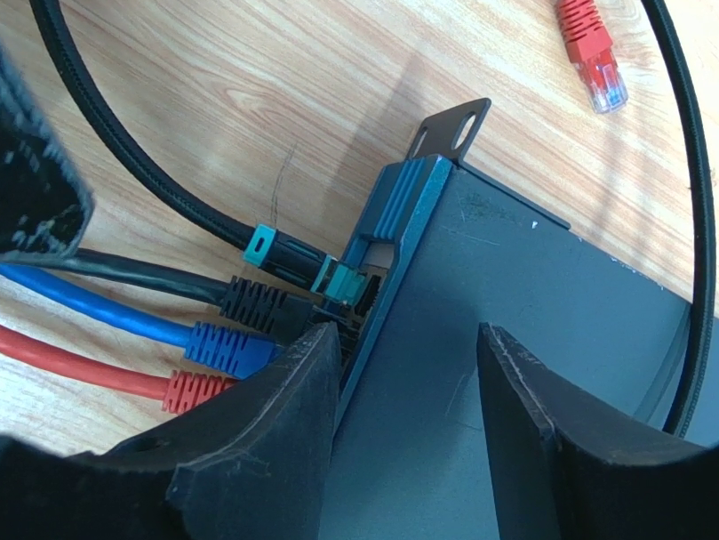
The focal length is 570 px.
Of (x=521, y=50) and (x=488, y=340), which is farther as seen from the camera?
(x=521, y=50)

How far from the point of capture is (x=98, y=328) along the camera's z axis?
165 mm

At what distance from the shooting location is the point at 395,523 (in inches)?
5.93

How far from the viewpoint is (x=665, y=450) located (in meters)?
0.066

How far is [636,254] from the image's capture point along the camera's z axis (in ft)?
0.727

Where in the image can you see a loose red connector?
(591,59)

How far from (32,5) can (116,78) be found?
0.083 feet

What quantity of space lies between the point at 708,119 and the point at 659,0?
0.229 ft

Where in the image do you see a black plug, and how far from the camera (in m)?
(265,306), 0.152 m

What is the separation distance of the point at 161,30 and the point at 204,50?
0.040 feet

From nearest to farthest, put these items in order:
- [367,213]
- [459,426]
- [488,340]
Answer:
1. [488,340]
2. [459,426]
3. [367,213]

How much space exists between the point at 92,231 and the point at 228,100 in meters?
0.053

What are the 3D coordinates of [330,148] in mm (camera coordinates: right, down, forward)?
(-9, -38, 181)

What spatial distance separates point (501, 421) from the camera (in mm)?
112

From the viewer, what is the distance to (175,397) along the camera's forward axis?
6.18 inches

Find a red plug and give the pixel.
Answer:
(195, 389)

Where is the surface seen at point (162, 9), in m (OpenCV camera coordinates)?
(-0.054, -0.072, 0.163)

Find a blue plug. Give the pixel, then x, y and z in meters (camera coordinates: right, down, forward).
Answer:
(217, 348), at (-0.038, 0.021, 0.160)

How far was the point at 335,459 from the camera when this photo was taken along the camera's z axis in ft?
0.473

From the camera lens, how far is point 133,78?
16.2cm

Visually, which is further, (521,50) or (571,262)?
(521,50)
